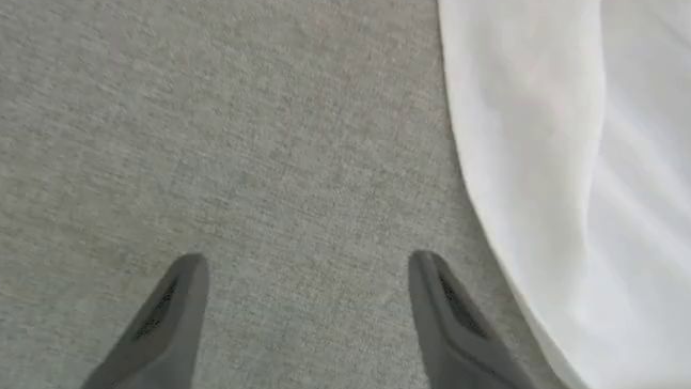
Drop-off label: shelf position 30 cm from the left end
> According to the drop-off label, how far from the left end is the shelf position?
The shelf position is 30 cm from the left end.
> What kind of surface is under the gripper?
It is a flat surface that looks like woven fabric.
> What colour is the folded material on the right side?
White.
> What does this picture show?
A piece of smooth white material, probably cloth, lies on a grey woven-looking surface, with the two fingers of a gripper at the bottom of the view.
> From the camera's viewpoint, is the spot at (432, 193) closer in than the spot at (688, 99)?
yes
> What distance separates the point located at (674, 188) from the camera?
around 0.182 meters
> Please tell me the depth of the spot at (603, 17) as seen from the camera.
around 0.181 meters
